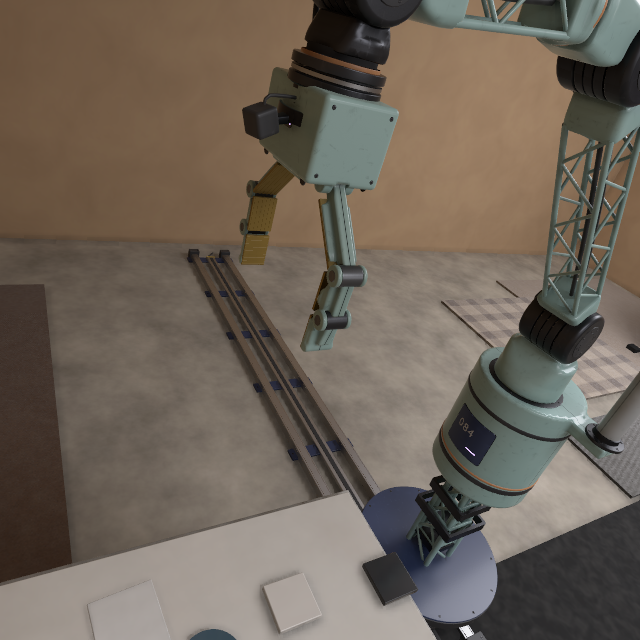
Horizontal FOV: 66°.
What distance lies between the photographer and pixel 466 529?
1515 millimetres

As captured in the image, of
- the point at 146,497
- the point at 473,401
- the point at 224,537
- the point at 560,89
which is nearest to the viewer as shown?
the point at 224,537

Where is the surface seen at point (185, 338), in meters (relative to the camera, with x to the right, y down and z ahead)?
(-0.737, 0.101, 2.699)

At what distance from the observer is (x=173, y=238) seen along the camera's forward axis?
3.571 m

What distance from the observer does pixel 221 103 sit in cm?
317.8

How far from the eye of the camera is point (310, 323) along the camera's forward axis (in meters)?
0.493

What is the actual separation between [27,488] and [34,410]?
386mm

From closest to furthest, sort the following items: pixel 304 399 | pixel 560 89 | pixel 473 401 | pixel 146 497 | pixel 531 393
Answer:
pixel 531 393 < pixel 473 401 < pixel 146 497 < pixel 304 399 < pixel 560 89

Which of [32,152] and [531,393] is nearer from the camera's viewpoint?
[531,393]

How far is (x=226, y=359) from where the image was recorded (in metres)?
2.640

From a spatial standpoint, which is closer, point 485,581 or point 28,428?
point 485,581

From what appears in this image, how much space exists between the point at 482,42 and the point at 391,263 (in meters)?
1.832

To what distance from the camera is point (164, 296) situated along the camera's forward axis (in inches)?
117.57

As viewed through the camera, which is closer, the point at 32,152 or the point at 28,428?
the point at 28,428

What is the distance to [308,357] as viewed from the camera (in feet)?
9.351

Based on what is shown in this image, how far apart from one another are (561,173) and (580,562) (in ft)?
6.240

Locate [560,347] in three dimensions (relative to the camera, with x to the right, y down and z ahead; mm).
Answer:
(549, 63, 1124)

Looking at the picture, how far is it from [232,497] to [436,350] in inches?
72.06

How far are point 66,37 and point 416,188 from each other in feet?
9.176

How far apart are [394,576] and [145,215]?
10.131 feet

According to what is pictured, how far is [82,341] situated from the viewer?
2.462 meters

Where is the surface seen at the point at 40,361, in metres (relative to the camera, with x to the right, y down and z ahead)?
(-1.272, 0.189, 2.241)

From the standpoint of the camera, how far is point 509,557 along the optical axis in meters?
2.011
